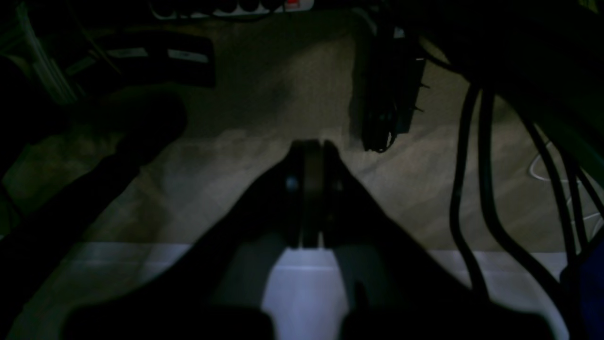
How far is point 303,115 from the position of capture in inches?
28.20

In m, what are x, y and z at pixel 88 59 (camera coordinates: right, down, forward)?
(-0.519, -0.268, 0.598)

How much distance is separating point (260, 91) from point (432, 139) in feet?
1.656

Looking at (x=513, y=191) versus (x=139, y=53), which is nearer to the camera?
(x=139, y=53)

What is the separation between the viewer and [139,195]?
0.985 metres

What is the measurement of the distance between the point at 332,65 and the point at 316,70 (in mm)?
39

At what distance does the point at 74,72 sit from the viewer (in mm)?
623

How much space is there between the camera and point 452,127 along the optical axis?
71.2 centimetres

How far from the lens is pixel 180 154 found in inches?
32.97

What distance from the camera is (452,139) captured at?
2.419ft

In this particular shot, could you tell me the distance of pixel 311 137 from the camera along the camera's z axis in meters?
0.760

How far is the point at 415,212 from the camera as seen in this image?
0.952 meters

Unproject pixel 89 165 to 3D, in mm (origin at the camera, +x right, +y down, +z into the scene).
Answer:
(-765, -27, 894)

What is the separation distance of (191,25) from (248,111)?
0.772 ft

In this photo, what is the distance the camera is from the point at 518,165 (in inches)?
31.70

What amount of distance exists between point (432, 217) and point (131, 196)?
115.6 centimetres

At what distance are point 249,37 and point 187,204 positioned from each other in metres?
0.688

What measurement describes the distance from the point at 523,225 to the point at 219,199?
3.836ft

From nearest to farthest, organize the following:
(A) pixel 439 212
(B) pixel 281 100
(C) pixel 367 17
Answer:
(C) pixel 367 17
(B) pixel 281 100
(A) pixel 439 212

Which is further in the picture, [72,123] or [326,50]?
[72,123]

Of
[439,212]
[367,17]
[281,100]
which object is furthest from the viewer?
[439,212]

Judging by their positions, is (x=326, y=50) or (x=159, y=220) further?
(x=159, y=220)

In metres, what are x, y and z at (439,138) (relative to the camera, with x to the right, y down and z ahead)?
(0.380, -0.100, 0.738)
